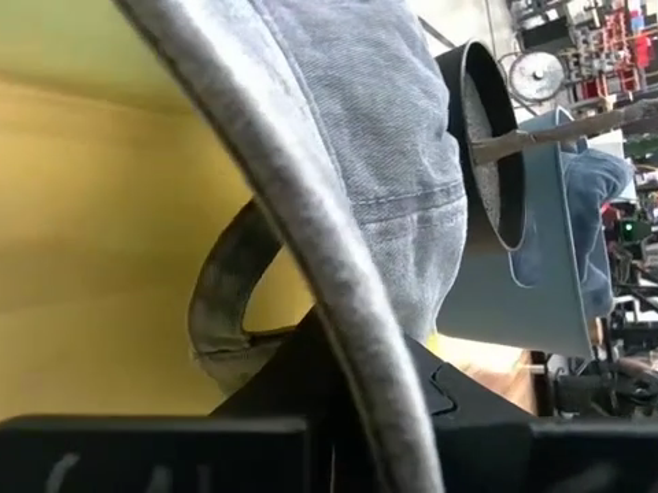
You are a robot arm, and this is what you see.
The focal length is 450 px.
**Question:** What distance separates the surface at (23, 195) from the surface at (47, 327)?
**Answer:** approx. 1.7 inches

**Question:** What distance separates the surface at (555, 59) from the surface at (63, 196)?
**Answer:** approx. 196.8 inches

**Question:** What distance separates the surface at (342, 322) from the surface at (558, 292)?
**Answer:** approx. 11.5 inches

**Question:** i need the depth for the surface at (23, 195)
**Answer:** approx. 5.4 inches

**Question:** Need depth of the surface at (558, 292) from the camera.
**Answer:** approx. 12.1 inches

